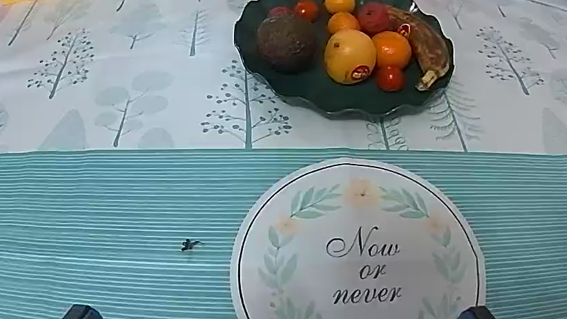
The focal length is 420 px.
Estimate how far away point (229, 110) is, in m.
0.406
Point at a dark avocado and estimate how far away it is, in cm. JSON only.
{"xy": [285, 39], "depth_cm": 38.4}
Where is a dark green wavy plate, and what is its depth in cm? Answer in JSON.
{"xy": [312, 89], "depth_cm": 41.1}
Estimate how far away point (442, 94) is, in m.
0.422
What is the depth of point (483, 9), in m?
0.522
